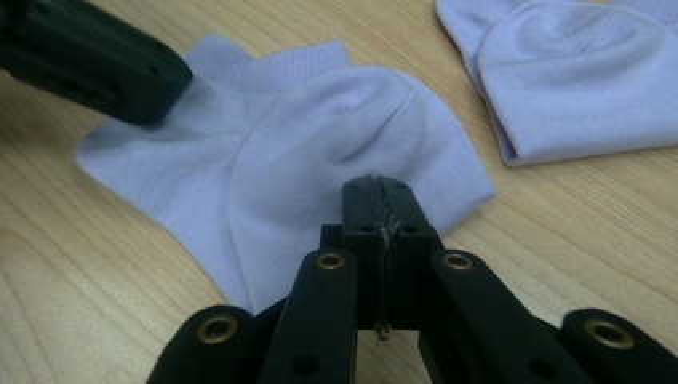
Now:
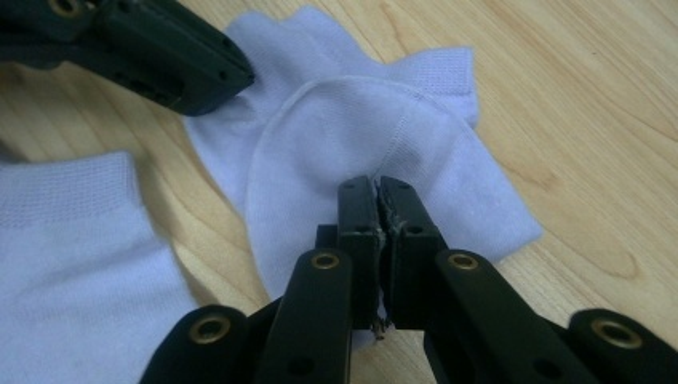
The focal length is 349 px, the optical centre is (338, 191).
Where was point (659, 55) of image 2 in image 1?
out of view
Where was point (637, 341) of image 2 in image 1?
on the gripper
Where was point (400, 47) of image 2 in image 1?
out of view
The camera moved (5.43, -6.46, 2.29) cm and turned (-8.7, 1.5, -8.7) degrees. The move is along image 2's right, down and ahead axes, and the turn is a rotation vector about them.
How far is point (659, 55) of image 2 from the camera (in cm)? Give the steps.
Match in image 1: out of view, so can't triangulate
Depth by eye ≈ 15.6 cm
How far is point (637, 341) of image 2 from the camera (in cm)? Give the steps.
Match in image 1: it moves with the camera, so can't triangulate
Depth by eye ≈ 5.1 cm
